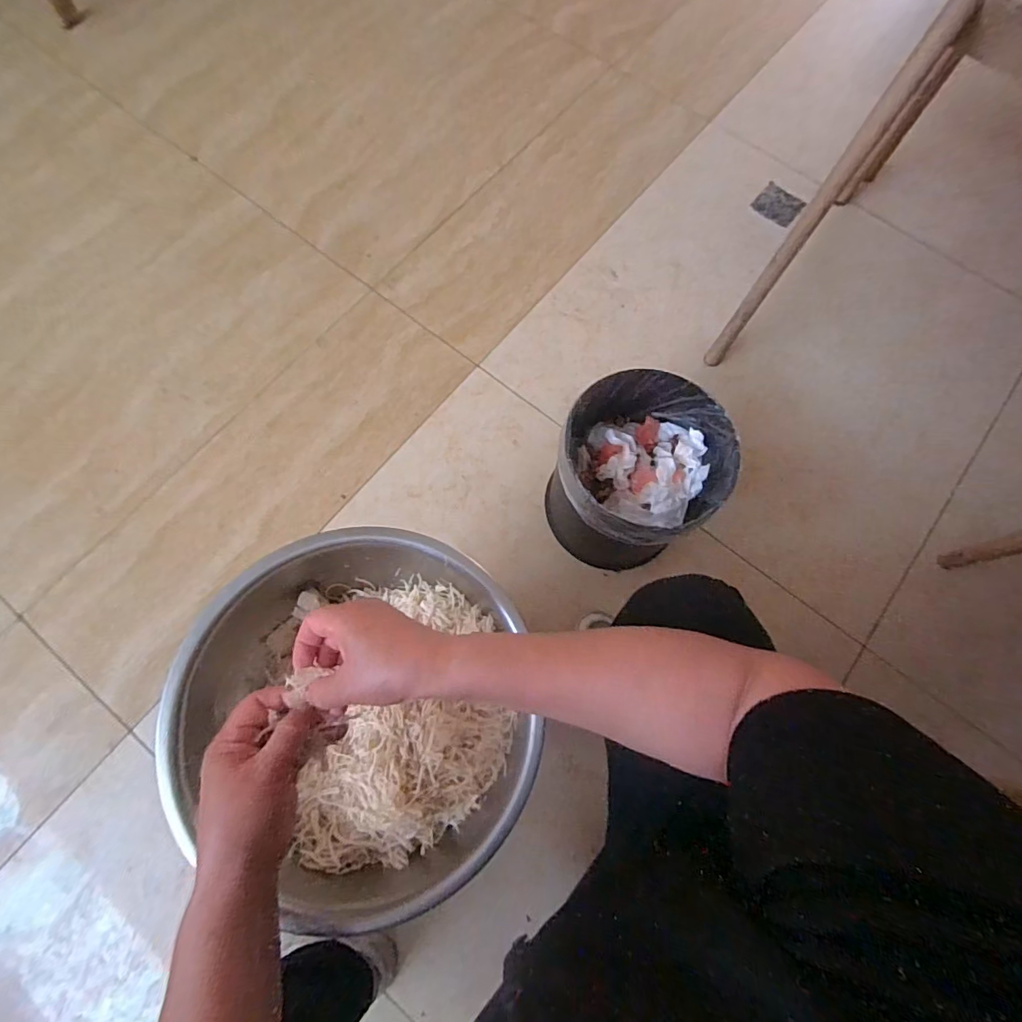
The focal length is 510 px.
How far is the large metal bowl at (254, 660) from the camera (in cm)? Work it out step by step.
Endpoints: (349, 527), (349, 937)
True size ≈ 40.8 cm
Size in the image = 937 - 527 = 410 px
Distance = focal length * true size / size in the image = 510 * 40.8 / 410 = 50.8 cm
